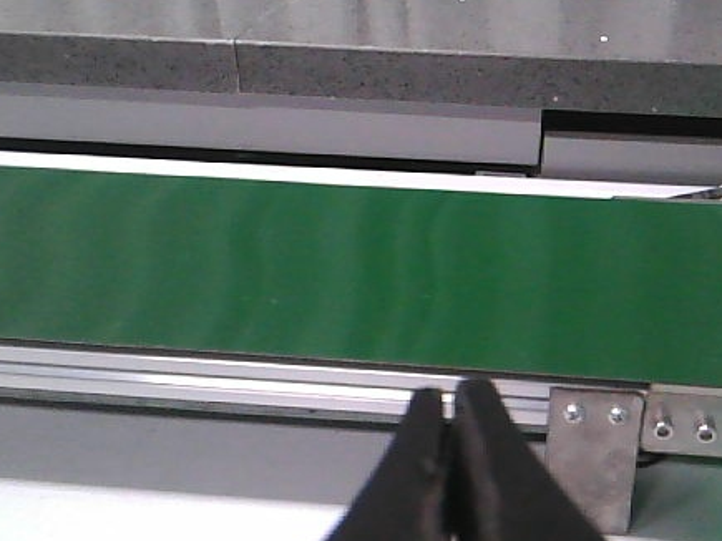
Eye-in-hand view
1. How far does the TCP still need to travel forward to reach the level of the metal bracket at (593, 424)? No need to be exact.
6in
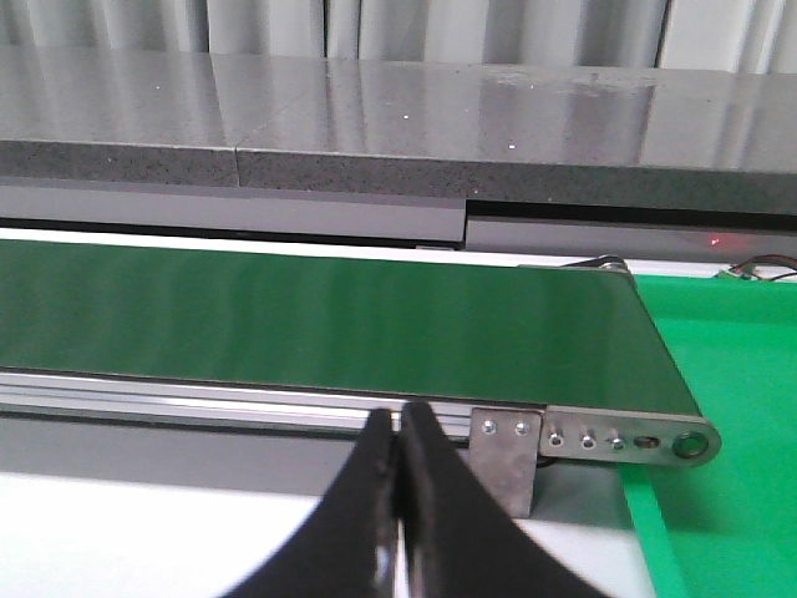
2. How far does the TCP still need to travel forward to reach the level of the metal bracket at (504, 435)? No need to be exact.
6in
